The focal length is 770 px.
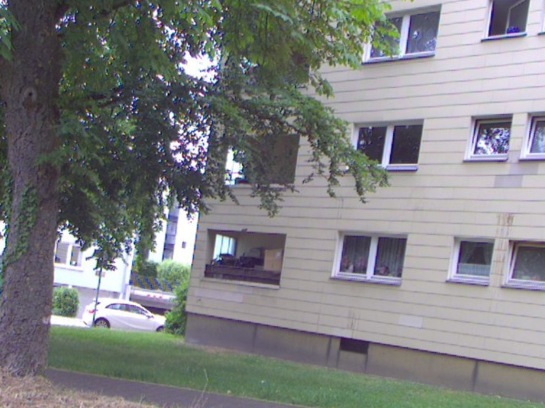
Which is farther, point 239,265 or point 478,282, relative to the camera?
point 239,265

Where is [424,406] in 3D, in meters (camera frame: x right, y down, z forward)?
(2.53, 3.23, 12.72)

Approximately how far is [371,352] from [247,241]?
6.47 m

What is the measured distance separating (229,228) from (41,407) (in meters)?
15.4

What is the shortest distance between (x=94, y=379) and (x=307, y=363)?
30.3 ft

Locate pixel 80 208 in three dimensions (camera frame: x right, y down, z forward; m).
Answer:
(-4.52, 0.09, 17.94)

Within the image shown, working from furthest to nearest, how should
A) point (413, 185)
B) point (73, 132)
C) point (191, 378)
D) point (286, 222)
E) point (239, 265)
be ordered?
point (239, 265) > point (286, 222) > point (413, 185) > point (191, 378) > point (73, 132)

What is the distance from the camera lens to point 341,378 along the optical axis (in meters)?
16.2

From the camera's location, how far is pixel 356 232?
19.6m

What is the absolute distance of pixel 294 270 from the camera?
20313mm

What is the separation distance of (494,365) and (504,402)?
1868mm

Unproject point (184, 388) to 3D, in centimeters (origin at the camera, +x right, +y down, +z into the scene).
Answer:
(-135, 271, 1143)

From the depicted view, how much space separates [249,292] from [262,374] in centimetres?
611

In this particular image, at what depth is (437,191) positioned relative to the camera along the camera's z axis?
1834 cm

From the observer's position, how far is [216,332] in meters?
21.6

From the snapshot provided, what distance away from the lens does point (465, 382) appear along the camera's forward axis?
671 inches

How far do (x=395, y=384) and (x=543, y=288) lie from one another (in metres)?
3.63

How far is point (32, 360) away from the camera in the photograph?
24.9 ft

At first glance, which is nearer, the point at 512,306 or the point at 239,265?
the point at 512,306

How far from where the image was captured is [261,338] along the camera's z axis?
2056cm

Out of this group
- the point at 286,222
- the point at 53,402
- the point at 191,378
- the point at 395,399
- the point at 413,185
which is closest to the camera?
the point at 53,402

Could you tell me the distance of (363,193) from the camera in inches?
624

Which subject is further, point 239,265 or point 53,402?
point 239,265
